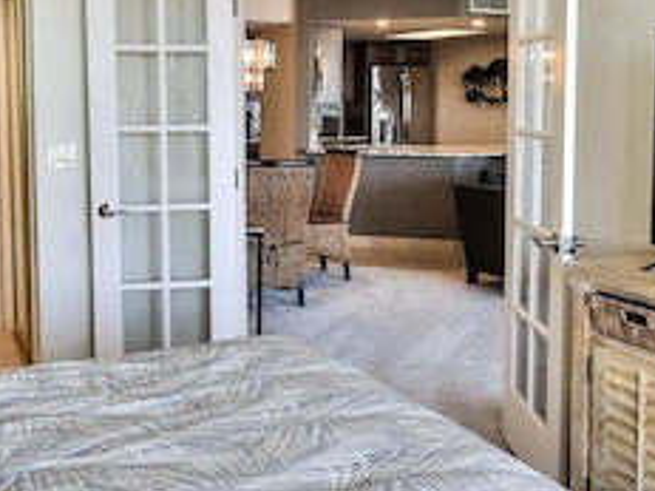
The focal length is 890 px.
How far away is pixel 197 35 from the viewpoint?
384 centimetres

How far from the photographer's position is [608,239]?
10.4 ft

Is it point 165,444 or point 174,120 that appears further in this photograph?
point 174,120

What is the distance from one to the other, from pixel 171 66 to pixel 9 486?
104 inches

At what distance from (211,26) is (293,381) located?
2.22m

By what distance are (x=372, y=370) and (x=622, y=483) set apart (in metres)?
2.09

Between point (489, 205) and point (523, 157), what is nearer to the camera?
point (523, 157)

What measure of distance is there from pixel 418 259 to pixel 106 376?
224 inches

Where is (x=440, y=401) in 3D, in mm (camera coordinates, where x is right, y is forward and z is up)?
(513, 4075, -692)

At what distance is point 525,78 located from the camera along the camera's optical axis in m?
3.30

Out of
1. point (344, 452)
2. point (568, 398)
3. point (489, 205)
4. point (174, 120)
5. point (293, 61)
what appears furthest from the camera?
point (293, 61)

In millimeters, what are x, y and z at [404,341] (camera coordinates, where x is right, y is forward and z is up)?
(433, 5056, -530)

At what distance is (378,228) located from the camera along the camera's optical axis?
8168 mm

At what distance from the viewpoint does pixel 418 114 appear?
400 inches

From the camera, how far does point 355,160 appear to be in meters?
6.41

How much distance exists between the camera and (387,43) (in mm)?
9919

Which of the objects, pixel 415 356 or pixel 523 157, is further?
pixel 415 356

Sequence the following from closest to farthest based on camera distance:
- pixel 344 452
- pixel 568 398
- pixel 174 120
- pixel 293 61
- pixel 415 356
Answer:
pixel 344 452
pixel 568 398
pixel 174 120
pixel 415 356
pixel 293 61

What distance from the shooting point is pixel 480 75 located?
32.0ft

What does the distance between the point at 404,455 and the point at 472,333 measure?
3.65m

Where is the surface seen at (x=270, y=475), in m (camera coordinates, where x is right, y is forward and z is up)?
(-0.10, 1.55, -0.39)

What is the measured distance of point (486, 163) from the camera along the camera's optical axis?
7674 mm

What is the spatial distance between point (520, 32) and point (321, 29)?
5.67 metres
